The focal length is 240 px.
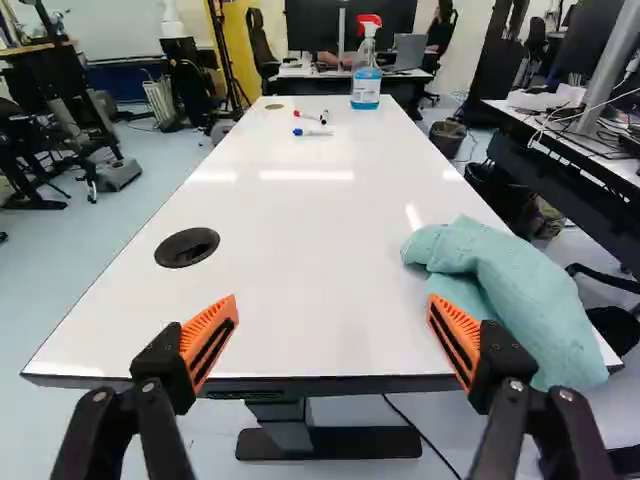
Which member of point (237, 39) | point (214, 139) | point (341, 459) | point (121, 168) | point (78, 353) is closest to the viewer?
point (78, 353)

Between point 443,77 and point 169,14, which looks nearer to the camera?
point 169,14

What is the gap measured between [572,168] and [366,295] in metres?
0.817

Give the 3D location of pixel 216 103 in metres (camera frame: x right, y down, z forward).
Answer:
(-1.476, -1.953, 3.133)

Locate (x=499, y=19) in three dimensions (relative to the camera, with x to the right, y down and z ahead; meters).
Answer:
(2.135, -2.884, 2.831)

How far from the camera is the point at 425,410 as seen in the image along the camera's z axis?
2.706 ft

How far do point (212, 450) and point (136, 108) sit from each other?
5154 millimetres

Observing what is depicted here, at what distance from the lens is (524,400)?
3.83 inches

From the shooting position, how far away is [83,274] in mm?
1332

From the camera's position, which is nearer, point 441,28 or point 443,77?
point 441,28

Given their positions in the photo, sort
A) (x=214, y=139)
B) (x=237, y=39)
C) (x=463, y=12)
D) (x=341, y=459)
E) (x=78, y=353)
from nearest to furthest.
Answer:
(x=78, y=353) → (x=341, y=459) → (x=214, y=139) → (x=237, y=39) → (x=463, y=12)

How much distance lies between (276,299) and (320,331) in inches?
2.16

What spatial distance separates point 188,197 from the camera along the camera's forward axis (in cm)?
37.5

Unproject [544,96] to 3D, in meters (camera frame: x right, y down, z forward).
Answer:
(0.678, -0.485, 0.722)

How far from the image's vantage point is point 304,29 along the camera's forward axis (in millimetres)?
1434

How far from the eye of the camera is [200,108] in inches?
118.88

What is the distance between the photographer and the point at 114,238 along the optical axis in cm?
155.5

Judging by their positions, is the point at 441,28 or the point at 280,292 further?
the point at 441,28

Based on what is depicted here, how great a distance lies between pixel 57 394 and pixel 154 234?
115.4 cm

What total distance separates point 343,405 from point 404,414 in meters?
0.211

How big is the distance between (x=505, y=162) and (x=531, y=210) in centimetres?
80.9

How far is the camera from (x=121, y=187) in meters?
2.036

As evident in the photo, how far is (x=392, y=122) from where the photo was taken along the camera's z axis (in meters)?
0.776
